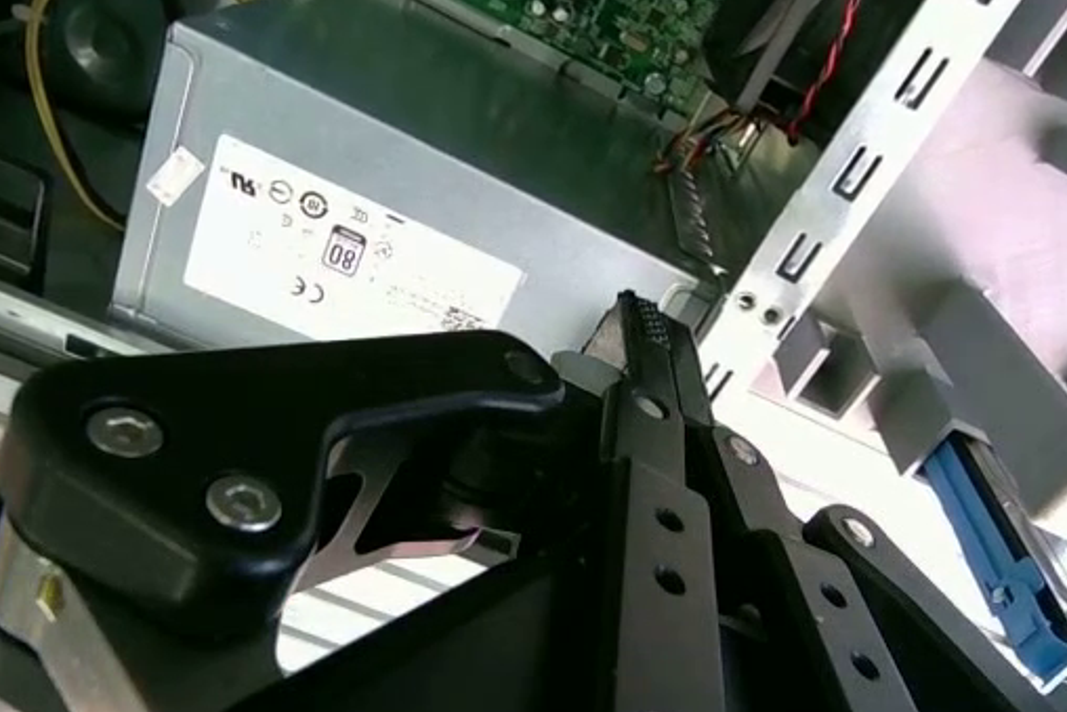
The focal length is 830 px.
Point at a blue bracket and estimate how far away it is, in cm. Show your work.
Pixel: (1011, 580)
Edge pixels: (976, 576), (1026, 551)
Size in the image = √((1026 - 976)² + (576 - 551)²) = 56 px
True size ≈ 2.0 cm
Distance = focal length · true size / size in the image = 830 · 2.0 / 56 = 29.6 cm
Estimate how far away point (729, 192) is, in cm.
27.8
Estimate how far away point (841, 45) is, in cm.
17.1
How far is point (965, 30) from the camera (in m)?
0.161
